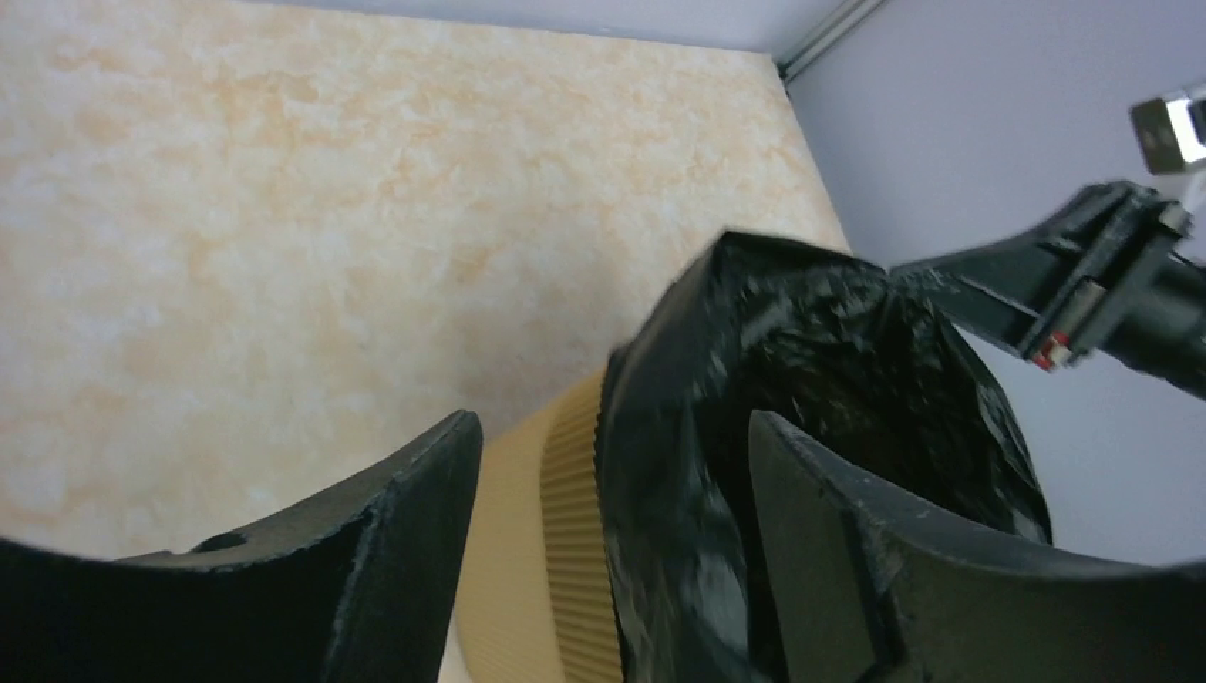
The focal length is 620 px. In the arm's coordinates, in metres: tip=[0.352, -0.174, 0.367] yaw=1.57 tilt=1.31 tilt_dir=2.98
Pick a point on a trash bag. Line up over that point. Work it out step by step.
Trash bag: at (717, 355)
Spot straight below the gripper: (365, 535)
Error right in the image ~ 0.066 m
Error up in the image ~ 0.043 m
Image right, in the arm's axes = (cos(yaw), sin(yaw)) = (cos(1.57), sin(1.57)) = (0.001, 1.000)
Image up, in the arm's axes = (-sin(yaw), cos(yaw)) = (-1.000, 0.001)
Move = error right * image right + error up * image up = 0.066 * (0.001, 1.000) + 0.043 * (-1.000, 0.001) = (-0.043, 0.066) m
New position = tip + move = (0.352, -0.174) + (-0.043, 0.066) = (0.309, -0.108) m
Length of the move = sqrt((-0.043)**2 + 0.066**2) = 0.079 m
Lined up before the move (within 0.02 m)? 0.079 >= 0.02, so no
